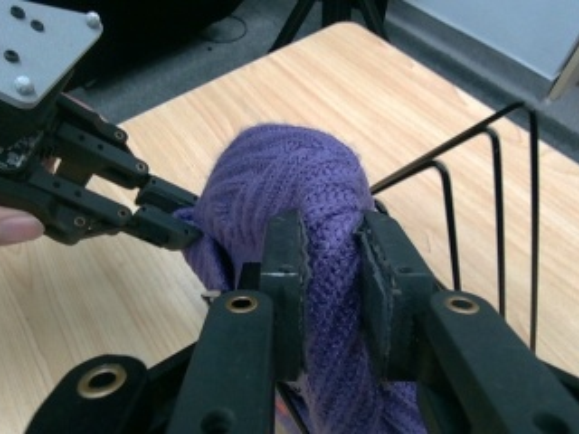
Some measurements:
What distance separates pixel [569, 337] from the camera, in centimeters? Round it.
29 cm

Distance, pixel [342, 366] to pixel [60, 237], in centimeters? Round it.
17 cm

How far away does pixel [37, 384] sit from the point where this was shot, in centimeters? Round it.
28 cm

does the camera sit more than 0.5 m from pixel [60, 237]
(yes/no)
no

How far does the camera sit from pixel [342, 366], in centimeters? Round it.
9 cm

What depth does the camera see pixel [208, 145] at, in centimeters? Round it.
41 cm

